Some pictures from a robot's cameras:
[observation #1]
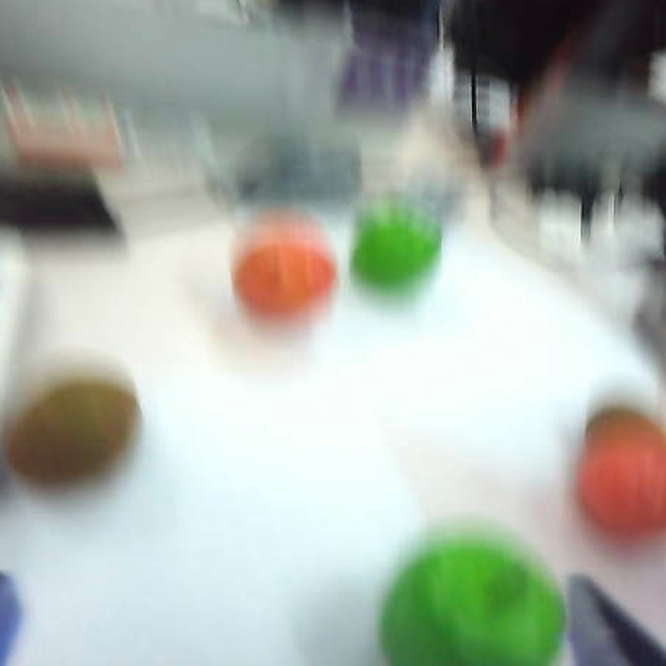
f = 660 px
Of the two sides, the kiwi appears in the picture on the left.
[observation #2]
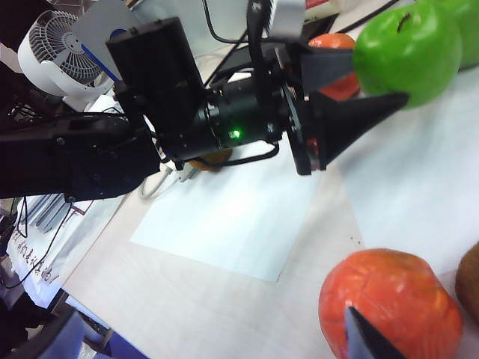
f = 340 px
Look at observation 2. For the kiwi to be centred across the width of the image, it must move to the left.
